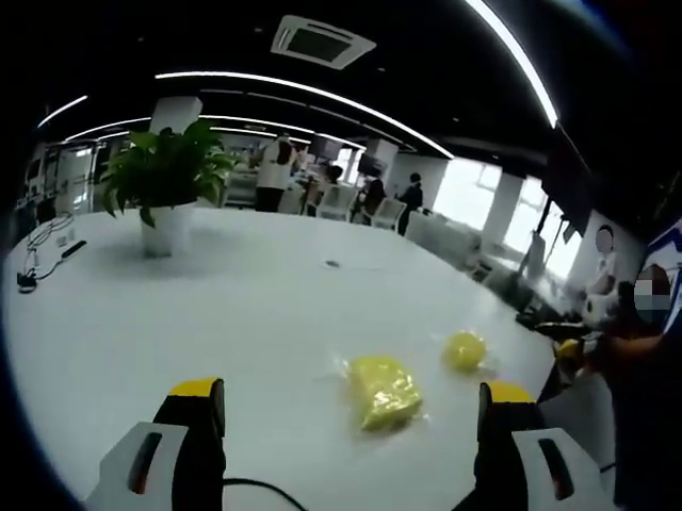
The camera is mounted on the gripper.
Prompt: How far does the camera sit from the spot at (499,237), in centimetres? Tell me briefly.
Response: From the lens, the spot at (499,237) is about 408.4 centimetres away.

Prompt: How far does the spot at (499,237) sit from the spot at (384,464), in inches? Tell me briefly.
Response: Straight-line distance, the spot at (384,464) to the spot at (499,237): 201.6 inches.

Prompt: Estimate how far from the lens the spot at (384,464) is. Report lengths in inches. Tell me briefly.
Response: The spot at (384,464) lies at roughly 7.1 inches from the camera.

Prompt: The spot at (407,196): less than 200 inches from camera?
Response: yes

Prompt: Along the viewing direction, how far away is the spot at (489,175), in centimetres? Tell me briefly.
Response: In this image, the depth of the spot at (489,175) is roughly 409.8 centimetres.

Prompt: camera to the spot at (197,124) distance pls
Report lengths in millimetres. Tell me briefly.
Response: Along the camera's viewing axis, the spot at (197,124) is 309 millimetres out.

